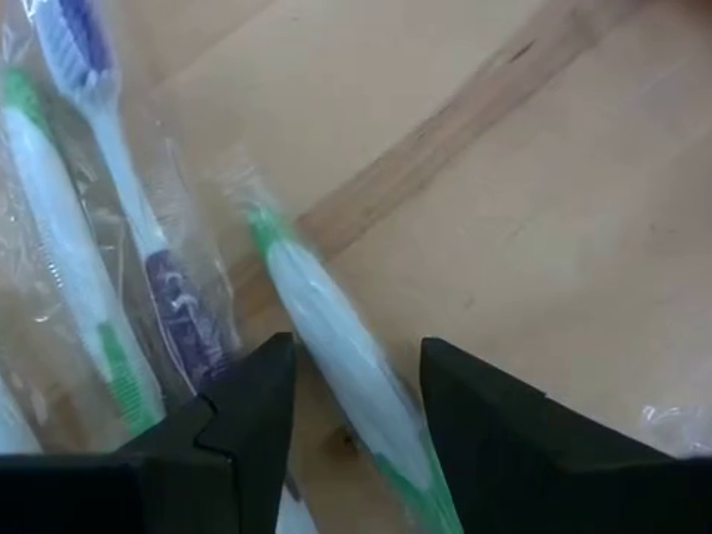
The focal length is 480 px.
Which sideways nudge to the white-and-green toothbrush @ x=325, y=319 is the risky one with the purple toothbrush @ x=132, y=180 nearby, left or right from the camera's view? left
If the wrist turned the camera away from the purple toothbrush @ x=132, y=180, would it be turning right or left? right
